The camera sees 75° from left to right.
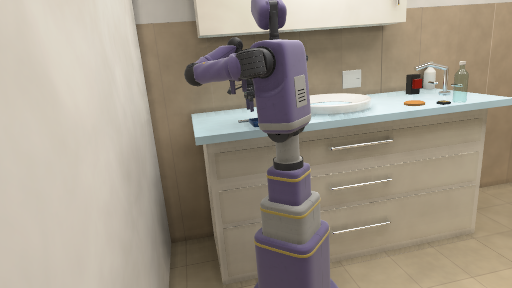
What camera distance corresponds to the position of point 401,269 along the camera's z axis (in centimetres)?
187.2

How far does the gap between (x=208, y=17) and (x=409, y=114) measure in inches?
46.65

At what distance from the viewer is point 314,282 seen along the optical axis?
4.306ft

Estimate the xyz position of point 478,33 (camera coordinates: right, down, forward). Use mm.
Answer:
(1629, -809, 2430)

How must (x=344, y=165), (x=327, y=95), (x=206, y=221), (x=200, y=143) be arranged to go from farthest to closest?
(x=206, y=221) > (x=327, y=95) > (x=344, y=165) > (x=200, y=143)

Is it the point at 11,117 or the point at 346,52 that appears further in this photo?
the point at 346,52

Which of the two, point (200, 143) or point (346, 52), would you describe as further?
point (346, 52)

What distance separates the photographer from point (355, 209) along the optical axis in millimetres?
1914

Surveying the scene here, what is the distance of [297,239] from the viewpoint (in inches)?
50.25

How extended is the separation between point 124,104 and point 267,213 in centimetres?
70.1

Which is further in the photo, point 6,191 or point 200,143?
point 200,143

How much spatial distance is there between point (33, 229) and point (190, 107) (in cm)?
168.8

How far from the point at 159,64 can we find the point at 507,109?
268.2 cm

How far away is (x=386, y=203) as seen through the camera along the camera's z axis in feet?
6.397

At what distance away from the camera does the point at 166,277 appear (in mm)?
1834

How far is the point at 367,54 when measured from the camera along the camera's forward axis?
2.288 meters

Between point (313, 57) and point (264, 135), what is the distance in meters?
0.899

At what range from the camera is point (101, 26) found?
1.065 metres

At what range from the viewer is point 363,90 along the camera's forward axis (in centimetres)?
234.8

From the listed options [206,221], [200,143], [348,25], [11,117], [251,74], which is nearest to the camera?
[11,117]

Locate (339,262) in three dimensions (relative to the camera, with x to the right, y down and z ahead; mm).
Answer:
(497, 705, 1975)

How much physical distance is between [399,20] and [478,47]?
2.859 ft

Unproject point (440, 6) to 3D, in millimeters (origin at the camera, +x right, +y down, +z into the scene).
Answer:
(1287, -959, 2315)
